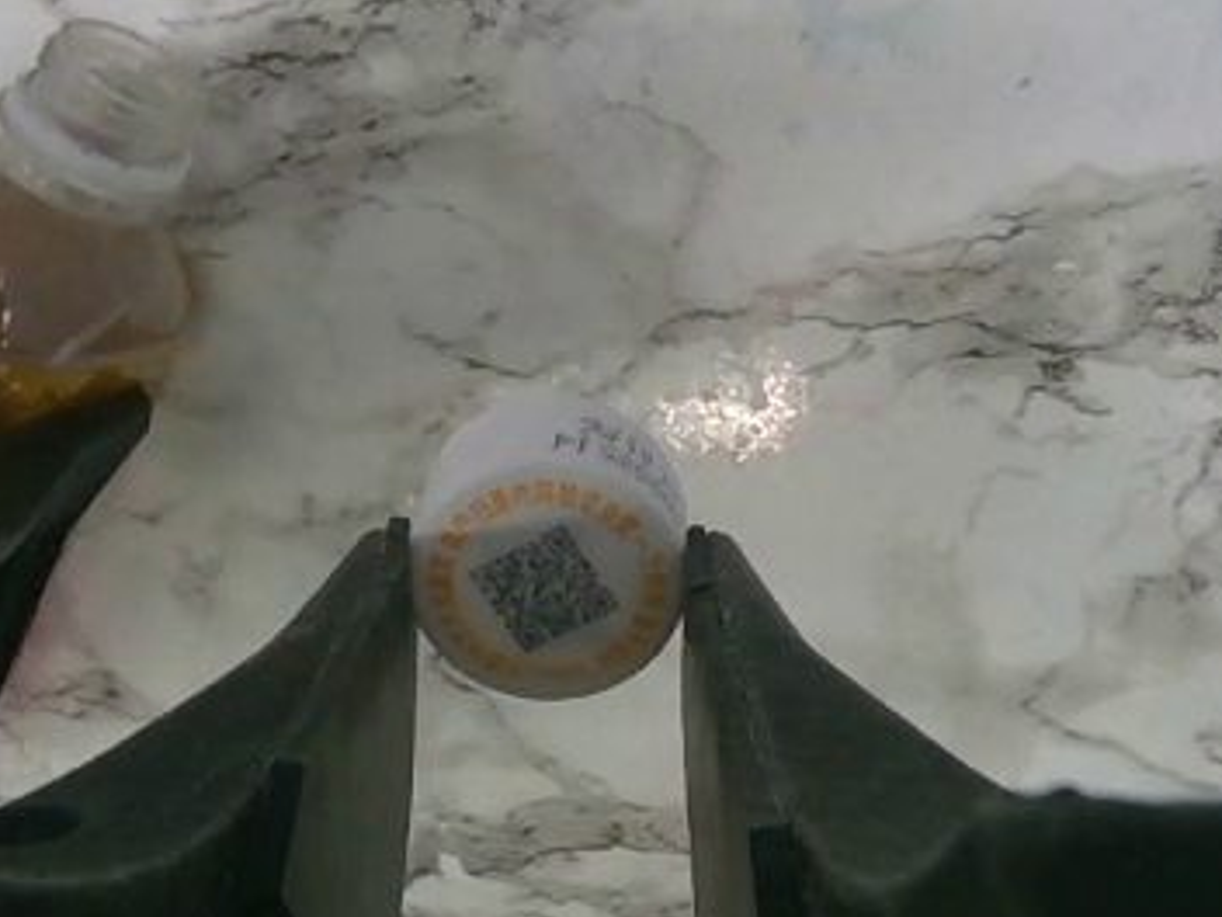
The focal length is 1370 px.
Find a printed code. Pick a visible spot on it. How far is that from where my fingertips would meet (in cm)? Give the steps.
Where the fingertips would meet: pixel (564, 567), depth ≈ 14.9 cm
Printed code: pixel (550, 557), depth ≈ 13.8 cm
Forward = object depth - fingertip depth = 13.8 - 14.9 = -1.1 cm
Right of the fingertips ≈ -0.1 cm
Down from the fingertips ≈ -0.2 cm
Distance = √(forward² + right² + down²) = √((-1.1)² + (-0.1)² + (-0.2)²) = 1.1 cm
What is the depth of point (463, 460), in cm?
14.1
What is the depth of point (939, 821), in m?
0.073
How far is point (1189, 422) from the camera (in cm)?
23.5
